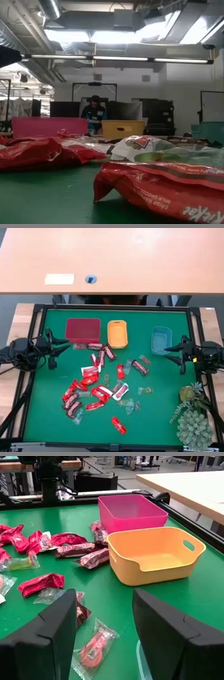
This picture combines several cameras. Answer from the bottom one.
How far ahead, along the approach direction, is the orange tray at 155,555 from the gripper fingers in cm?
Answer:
Approx. 30.2 cm.
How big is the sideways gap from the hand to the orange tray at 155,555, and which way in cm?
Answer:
13.4 cm to the right, roughly.
